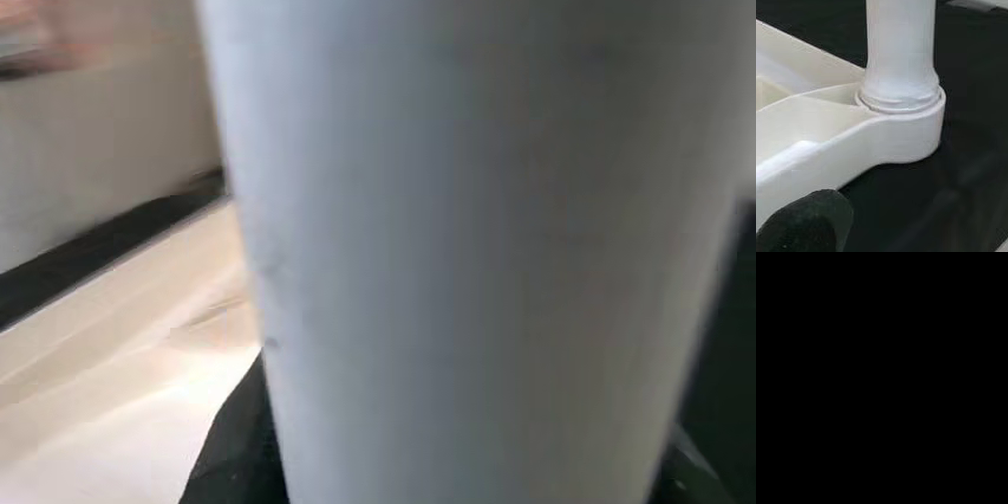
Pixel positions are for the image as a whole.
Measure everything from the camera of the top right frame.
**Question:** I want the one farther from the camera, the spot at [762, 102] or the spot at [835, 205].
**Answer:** spot at [762, 102]

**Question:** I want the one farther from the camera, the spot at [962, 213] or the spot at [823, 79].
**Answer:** spot at [823, 79]

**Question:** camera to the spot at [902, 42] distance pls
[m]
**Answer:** 0.203

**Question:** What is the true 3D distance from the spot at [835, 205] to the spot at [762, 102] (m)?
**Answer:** 0.182

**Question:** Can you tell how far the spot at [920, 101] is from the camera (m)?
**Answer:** 0.212

